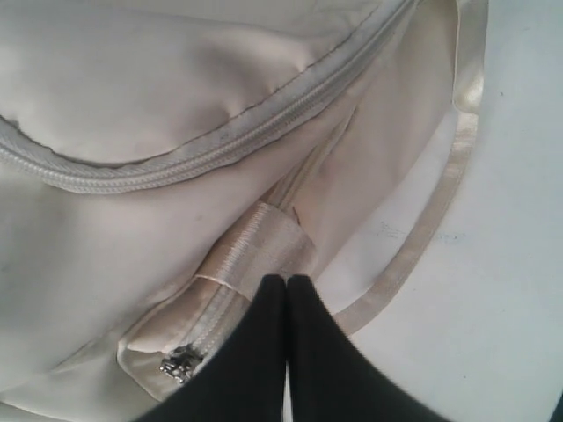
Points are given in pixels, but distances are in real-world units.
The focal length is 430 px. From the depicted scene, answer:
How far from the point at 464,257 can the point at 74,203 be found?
0.919 feet

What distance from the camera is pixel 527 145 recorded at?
1.196ft

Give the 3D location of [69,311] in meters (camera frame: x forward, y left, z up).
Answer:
(0.129, 0.062, -0.036)

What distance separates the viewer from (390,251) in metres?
0.316

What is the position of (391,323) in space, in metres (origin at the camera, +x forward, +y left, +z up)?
(0.299, -0.076, -0.091)

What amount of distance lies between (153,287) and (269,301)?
0.055 meters

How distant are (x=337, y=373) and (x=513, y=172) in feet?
1.105

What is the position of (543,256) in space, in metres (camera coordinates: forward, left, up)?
(0.327, -0.197, -0.049)

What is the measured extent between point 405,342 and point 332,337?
235 mm

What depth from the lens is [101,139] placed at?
0.418ft

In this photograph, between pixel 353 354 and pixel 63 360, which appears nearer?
pixel 353 354

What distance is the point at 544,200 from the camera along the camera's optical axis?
346 millimetres

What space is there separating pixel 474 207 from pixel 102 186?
0.295 meters

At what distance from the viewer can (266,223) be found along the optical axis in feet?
0.516

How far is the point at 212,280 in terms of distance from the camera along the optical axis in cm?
14.4

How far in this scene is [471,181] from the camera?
348 millimetres

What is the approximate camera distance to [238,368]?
7.3 centimetres

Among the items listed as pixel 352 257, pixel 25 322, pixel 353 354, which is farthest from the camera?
pixel 352 257

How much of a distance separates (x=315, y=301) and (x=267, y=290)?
0.040 ft

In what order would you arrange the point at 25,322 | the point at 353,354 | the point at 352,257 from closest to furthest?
the point at 353,354 → the point at 25,322 → the point at 352,257

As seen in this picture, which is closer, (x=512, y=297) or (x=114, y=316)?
(x=114, y=316)

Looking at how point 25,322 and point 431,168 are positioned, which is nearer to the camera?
point 25,322

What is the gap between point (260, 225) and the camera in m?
0.155
